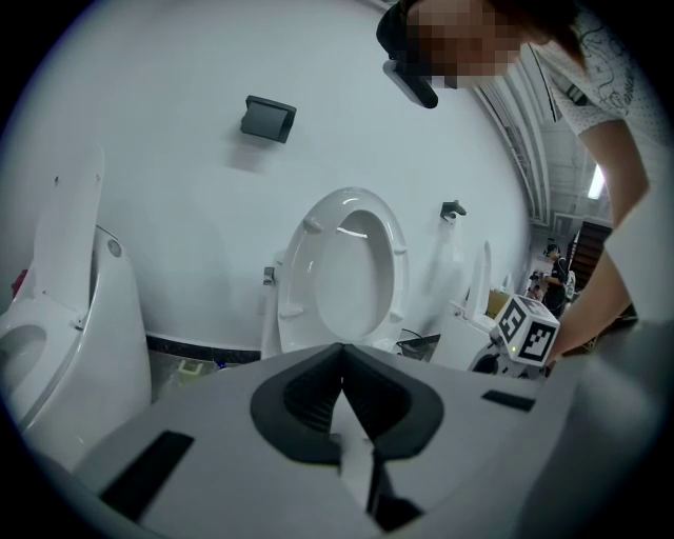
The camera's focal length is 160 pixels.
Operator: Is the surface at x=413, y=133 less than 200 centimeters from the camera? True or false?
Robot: True
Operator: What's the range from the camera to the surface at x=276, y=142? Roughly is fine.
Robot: 48 centimeters
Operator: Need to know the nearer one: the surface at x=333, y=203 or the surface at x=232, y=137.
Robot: The surface at x=333, y=203
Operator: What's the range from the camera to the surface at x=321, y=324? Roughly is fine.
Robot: 33 centimeters
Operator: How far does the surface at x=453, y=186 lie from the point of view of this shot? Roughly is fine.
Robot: 88 centimeters
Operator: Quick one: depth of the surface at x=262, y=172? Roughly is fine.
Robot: 50 centimeters
